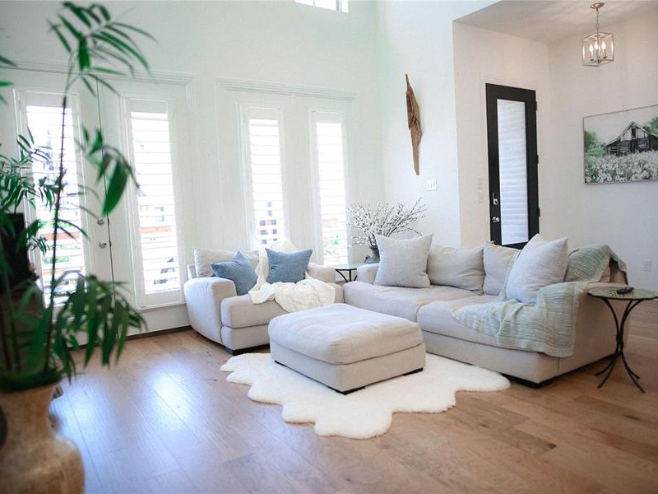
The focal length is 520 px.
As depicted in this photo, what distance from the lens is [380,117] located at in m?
6.18

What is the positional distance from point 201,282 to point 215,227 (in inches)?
32.5

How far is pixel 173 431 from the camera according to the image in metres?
2.77

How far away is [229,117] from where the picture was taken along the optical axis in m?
5.22

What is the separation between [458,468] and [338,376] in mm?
1011

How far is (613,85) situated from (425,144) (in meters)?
2.05

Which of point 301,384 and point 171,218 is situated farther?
point 171,218

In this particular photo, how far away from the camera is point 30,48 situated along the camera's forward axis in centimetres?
433

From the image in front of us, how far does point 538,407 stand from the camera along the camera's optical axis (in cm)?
280

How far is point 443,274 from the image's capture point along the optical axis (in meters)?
4.38

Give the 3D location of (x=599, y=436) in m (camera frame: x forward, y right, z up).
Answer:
(2.43, 1.27, -0.89)

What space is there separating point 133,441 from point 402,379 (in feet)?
5.23

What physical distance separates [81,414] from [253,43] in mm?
3833

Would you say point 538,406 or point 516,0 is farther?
point 516,0

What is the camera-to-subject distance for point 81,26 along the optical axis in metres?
4.42

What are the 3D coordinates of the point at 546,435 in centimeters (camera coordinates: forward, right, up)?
(246, 104, -90)

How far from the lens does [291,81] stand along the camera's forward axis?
5.53m

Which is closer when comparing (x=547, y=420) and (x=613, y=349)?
(x=547, y=420)

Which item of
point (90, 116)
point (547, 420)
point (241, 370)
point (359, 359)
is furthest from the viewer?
point (90, 116)

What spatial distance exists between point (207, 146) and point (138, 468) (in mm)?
3370

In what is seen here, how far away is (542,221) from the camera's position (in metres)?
6.00

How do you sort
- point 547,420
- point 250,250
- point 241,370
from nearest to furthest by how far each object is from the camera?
1. point 547,420
2. point 241,370
3. point 250,250

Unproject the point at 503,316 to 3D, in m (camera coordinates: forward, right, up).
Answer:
(3.18, 1.07, -0.43)
